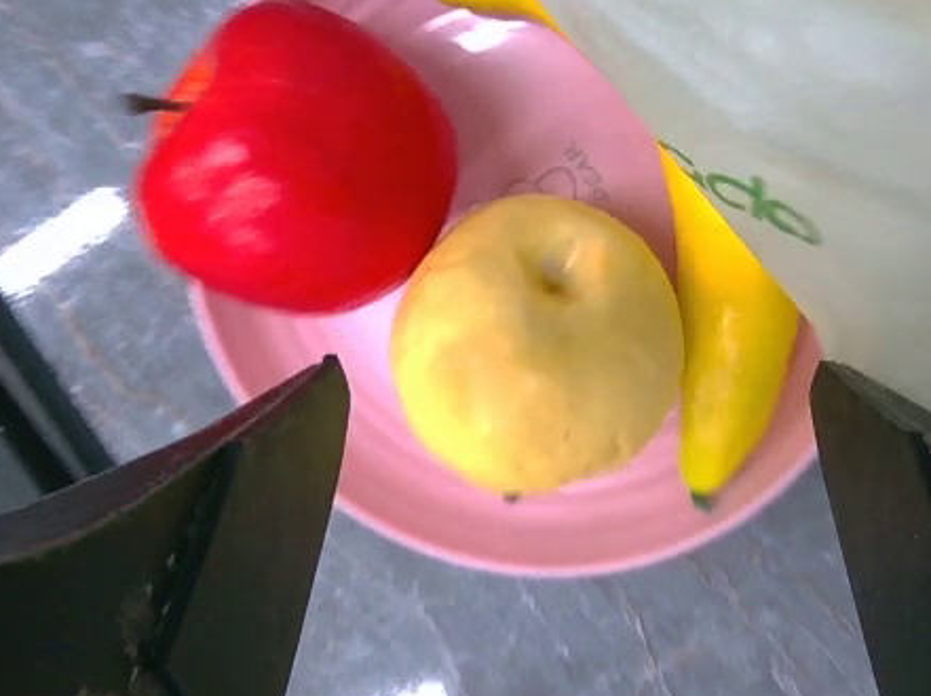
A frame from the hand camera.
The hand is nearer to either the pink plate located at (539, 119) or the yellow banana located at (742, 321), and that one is the yellow banana.
